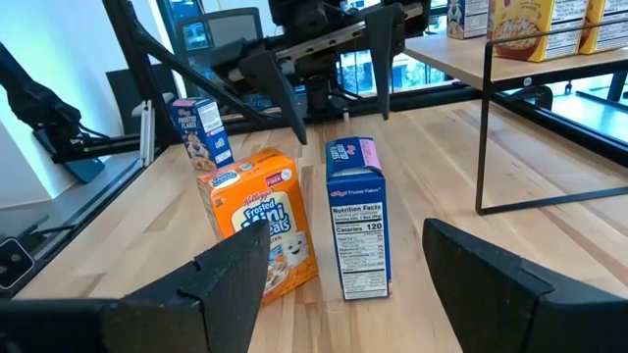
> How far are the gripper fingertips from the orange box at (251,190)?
15.3 centimetres
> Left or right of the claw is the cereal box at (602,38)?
right
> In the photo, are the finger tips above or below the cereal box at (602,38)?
below
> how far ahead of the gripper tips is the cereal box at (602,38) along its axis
23.8 centimetres
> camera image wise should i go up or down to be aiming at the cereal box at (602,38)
up
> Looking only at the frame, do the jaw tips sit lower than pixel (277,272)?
no
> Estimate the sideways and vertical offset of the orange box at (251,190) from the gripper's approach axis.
left by 6.5 centimetres, then down by 4.1 centimetres
